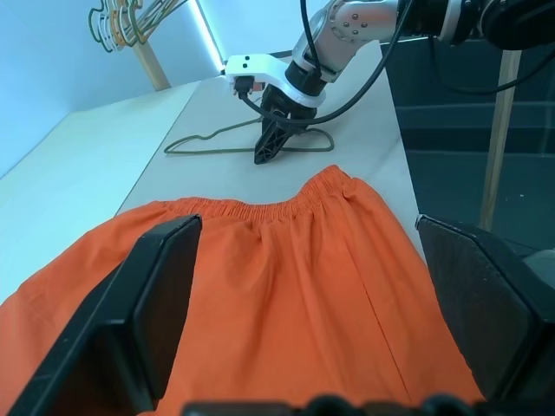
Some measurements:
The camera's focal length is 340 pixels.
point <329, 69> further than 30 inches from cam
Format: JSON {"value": false}
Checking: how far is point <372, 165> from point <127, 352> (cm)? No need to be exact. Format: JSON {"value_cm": 35}
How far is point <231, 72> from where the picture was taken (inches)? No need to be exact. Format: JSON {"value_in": 15}
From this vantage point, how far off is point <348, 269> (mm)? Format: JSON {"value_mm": 270}
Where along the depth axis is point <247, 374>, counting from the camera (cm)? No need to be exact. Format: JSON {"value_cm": 24}
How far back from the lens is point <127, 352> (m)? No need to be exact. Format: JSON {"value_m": 0.06}
